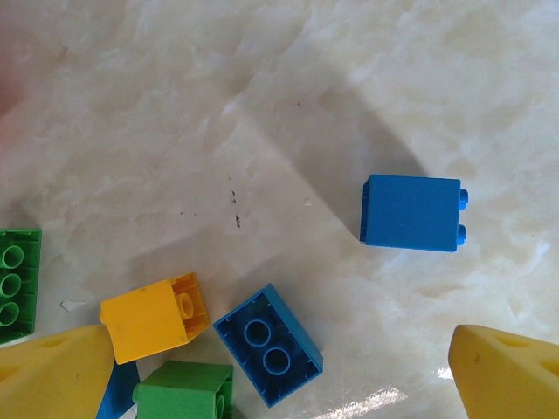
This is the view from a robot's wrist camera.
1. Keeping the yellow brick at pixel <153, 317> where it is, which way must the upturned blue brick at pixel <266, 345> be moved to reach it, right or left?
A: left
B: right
A: left
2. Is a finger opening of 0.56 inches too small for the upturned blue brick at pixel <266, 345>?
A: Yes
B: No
A: Yes
